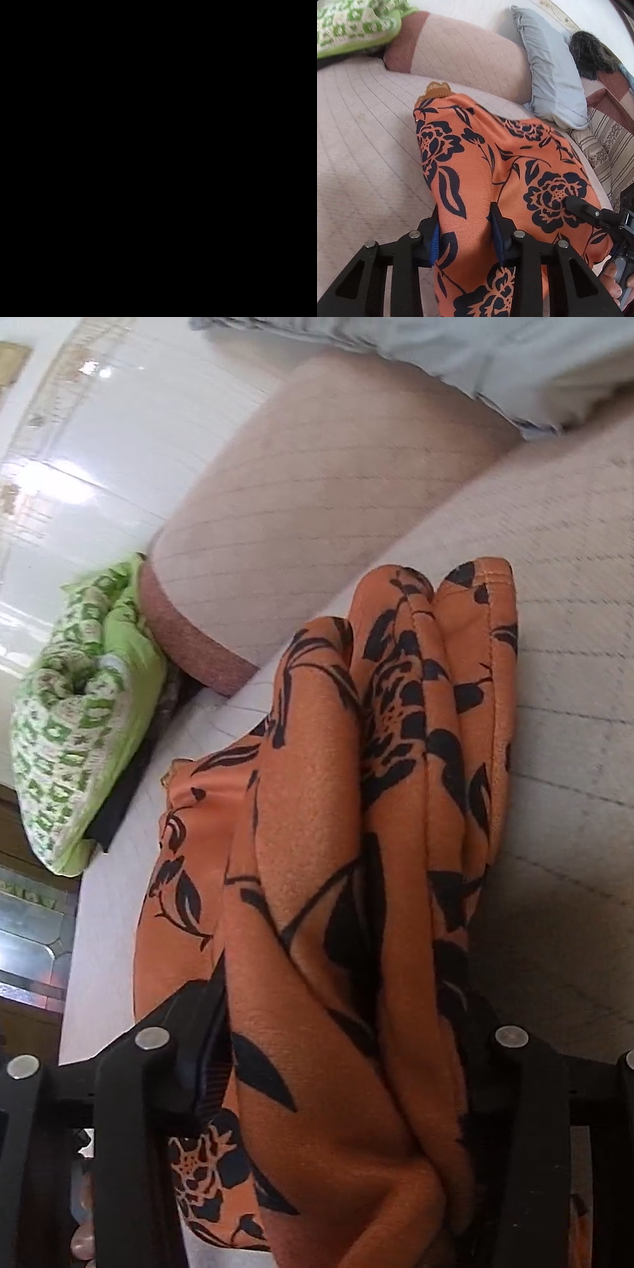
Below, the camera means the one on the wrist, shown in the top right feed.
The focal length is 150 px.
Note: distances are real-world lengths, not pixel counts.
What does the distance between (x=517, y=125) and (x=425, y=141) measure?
5.20 inches

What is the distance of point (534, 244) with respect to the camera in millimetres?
64

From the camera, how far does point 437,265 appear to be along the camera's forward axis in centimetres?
7.8

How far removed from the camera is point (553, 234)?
12.7 centimetres

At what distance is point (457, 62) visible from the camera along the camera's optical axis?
0.382 metres

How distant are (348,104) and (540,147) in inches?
13.05

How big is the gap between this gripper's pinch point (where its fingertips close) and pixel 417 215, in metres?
0.059

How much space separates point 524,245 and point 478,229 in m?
0.037

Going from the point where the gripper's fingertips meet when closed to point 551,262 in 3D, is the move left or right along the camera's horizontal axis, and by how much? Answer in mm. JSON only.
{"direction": "right", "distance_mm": 52}

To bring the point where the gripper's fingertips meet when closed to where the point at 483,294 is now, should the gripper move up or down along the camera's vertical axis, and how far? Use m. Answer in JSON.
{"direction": "down", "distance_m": 0.047}

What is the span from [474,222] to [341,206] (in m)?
0.144

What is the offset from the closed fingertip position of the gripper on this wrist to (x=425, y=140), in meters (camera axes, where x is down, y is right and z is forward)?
(-0.059, -0.035, 0.001)

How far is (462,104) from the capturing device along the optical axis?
0.166m

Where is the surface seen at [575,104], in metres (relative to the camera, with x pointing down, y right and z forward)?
(-0.209, 0.383, 0.451)

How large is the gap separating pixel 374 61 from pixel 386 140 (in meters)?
0.347

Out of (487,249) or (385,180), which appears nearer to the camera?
(487,249)

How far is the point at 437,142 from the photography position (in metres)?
0.125

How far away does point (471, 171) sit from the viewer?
0.377ft

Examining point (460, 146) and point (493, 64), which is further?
point (493, 64)

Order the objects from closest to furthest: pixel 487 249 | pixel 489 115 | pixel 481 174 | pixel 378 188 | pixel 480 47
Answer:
pixel 487 249 → pixel 481 174 → pixel 378 188 → pixel 489 115 → pixel 480 47

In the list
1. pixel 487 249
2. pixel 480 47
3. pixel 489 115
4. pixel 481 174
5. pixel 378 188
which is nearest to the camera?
pixel 487 249

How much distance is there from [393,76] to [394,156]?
0.273 metres

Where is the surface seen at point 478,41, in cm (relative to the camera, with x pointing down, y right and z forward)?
(-37.0, 1.7, 36.3)

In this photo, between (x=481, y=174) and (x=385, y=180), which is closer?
(x=481, y=174)

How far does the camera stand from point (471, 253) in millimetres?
82

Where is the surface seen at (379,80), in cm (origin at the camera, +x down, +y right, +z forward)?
(-19.5, -22.7, 27.0)

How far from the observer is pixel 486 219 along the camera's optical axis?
99mm
